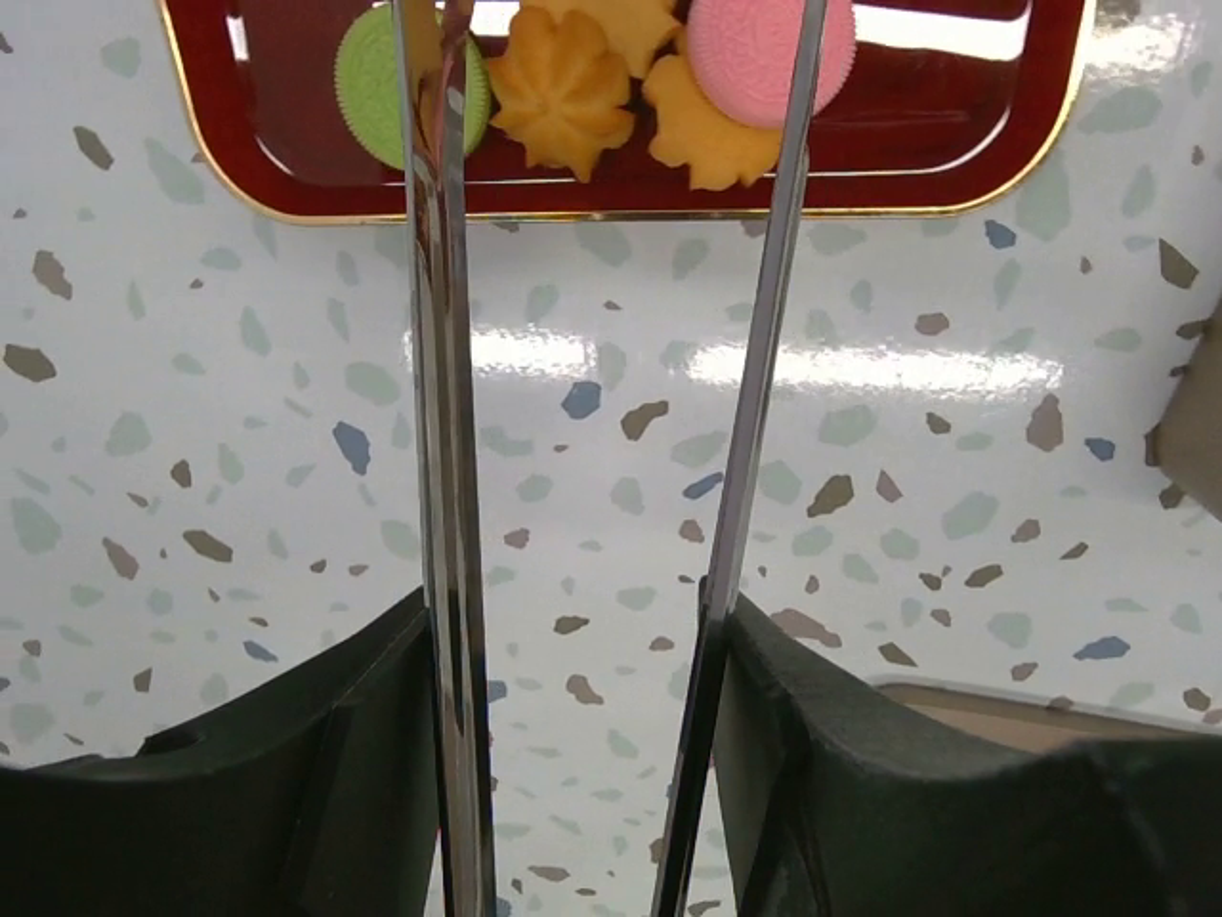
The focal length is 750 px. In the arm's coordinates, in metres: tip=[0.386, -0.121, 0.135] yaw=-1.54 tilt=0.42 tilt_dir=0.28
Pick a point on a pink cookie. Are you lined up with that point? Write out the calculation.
Pink cookie: at (739, 39)
Spot straight below the gripper: (632, 388)
Offset right in the image ≈ 0.027 m
Offset up in the image ≈ 0.103 m
Image right, in the arm's axes = (cos(yaw), sin(yaw)) = (cos(-1.54), sin(-1.54)) = (0.031, -1.000)
Image up, in the arm's axes = (-sin(yaw), cos(yaw)) = (1.000, 0.031)
Move = offset right × image right + offset up × image up = 0.027 × (0.031, -1.000) + 0.103 × (1.000, 0.031) = (0.104, -0.024) m
Goal = tip + move = (0.386, -0.121) + (0.104, -0.024) = (0.490, -0.145) m
Distance to move = √(0.104² + (-0.024)²) = 0.107 m
Lined up (within 0.02 m)? 0.107 ≥ 0.02, so no
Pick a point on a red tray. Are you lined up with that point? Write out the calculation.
Red tray: at (957, 100)
Spot straight below the gripper: (632, 388)
Offset right in the image ≈ 0.090 m
Offset up in the image ≈ 0.090 m
Image right, in the arm's axes = (cos(yaw), sin(yaw)) = (cos(-1.54), sin(-1.54)) = (0.031, -1.000)
Image up, in the arm's axes = (-sin(yaw), cos(yaw)) = (1.000, 0.031)
Move = offset right × image right + offset up × image up = 0.090 × (0.031, -1.000) + 0.090 × (1.000, 0.031) = (0.093, -0.087) m
Goal = tip + move = (0.386, -0.121) + (0.093, -0.087) = (0.479, -0.208) m
Distance to move = √(0.093² + (-0.087)²) = 0.127 m
Lined up (within 0.02 m)? 0.127 ≥ 0.02, so no
